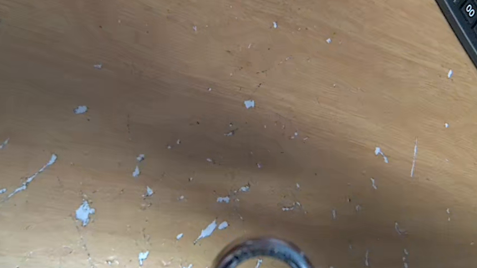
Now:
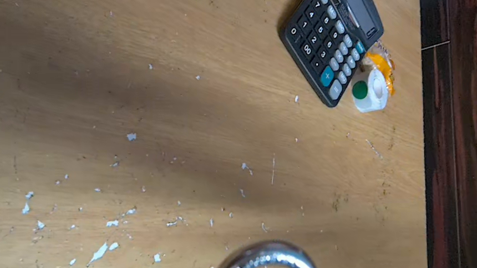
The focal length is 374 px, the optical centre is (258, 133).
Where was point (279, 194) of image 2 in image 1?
[420, 190]
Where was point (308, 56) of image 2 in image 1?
[470, 20]
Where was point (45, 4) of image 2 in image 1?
out of view
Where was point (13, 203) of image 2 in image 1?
[124, 164]
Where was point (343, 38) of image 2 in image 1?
out of view
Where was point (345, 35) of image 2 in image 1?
out of view
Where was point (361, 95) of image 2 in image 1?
out of view
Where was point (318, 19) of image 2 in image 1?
out of view
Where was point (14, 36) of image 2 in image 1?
out of view
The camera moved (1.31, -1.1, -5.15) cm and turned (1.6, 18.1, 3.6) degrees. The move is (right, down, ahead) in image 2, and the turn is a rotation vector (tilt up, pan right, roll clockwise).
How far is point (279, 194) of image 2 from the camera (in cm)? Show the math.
Same point in image 1: (420, 190)
Lens distortion: small
Corrected for the turn = (420, 190) rotated by (-1.6, -18.1, -3.6) degrees = (296, 190)
Shift in x = 296 - 279 = 17 px
Pixels from centre = 296 - 258 = 38 px
Depth = (focal length · move right - pixels from centre · move ahead) / shift = (374 · 1.31 - 38 · (-5.15)) / 17 = (489.94 - (-195.7)) / 17 = 685.64 / 17 = 40.3 cm
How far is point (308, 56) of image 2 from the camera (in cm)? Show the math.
Same point in image 1: (470, 20)
Lens distortion: small, but non-square pixels can throw off triangulation
Estimated depth ≈ 43.7 cm
